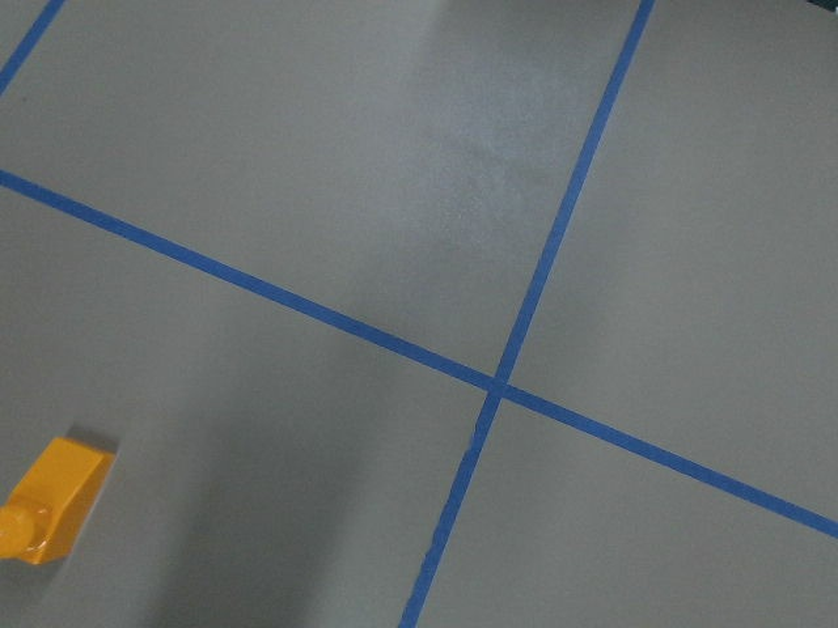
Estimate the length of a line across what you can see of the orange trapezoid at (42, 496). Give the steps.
Real size ≈ 4.4 cm
Endpoints: (17, 484), (85, 518)
Size in the image = √((85 - 17)² + (518 - 484)²) = 76 px
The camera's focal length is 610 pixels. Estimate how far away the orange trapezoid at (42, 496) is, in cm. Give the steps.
Depth = focal length × real size / size in the image = 610 × 4.4 / 76 = 35.3 cm
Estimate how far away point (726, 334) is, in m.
0.433
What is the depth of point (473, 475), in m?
0.395
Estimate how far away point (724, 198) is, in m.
0.456
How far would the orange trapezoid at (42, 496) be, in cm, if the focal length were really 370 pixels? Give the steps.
Depth = focal length × real size / size in the image = 370 × 4.4 / 76 = 21.4 cm
